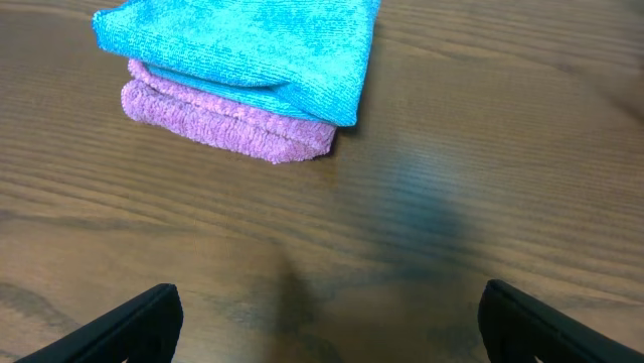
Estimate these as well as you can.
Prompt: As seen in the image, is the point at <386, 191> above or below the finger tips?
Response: Above.

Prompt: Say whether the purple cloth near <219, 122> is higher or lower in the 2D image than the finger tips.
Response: Higher.

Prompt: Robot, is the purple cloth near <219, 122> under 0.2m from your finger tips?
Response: Yes.

